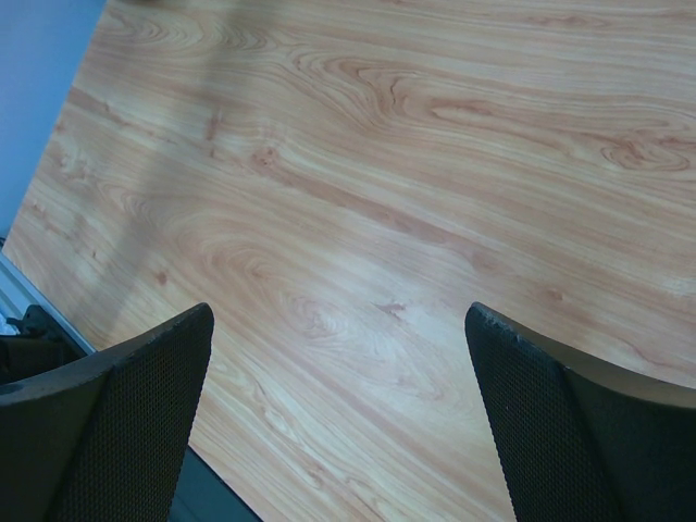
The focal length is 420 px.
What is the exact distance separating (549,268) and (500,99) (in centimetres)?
12.8

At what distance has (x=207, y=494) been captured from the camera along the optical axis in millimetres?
366

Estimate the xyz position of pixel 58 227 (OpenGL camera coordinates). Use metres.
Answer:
(-0.382, 0.042, -0.558)

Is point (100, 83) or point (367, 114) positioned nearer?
point (367, 114)

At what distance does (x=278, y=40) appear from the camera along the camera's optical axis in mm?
421

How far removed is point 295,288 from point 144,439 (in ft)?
0.867

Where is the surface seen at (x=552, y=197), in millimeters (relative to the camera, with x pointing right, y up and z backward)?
(138, 41, -276)

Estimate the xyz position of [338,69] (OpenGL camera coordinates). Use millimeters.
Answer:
(-4, 172, -379)

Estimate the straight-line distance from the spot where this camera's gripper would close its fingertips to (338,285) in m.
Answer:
0.192

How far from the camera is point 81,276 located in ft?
1.686

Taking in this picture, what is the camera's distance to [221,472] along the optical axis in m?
0.365

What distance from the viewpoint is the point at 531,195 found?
0.283m

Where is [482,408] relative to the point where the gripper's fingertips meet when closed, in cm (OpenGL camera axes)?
(9.2, -7.8, -12.6)

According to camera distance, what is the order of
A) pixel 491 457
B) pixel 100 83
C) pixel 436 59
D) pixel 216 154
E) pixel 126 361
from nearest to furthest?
pixel 126 361
pixel 491 457
pixel 436 59
pixel 216 154
pixel 100 83

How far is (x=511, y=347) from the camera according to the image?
0.112 m

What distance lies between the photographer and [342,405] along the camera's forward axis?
0.322 m

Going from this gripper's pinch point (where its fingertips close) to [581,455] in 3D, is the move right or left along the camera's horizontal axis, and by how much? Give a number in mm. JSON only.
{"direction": "right", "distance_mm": 46}

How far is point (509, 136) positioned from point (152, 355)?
10.91 inches

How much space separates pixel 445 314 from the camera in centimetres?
29.7

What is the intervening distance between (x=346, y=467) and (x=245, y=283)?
7.04 inches

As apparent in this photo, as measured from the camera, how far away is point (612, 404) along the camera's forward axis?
70 mm

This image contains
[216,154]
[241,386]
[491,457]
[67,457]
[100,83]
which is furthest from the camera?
[100,83]

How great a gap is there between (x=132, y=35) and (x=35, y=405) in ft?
2.061

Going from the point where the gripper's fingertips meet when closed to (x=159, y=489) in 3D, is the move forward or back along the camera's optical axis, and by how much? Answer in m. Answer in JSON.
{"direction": "back", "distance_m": 0.044}

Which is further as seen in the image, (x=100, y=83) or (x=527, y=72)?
(x=100, y=83)

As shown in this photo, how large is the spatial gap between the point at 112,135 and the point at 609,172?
1.792 ft

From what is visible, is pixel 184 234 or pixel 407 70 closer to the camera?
pixel 407 70
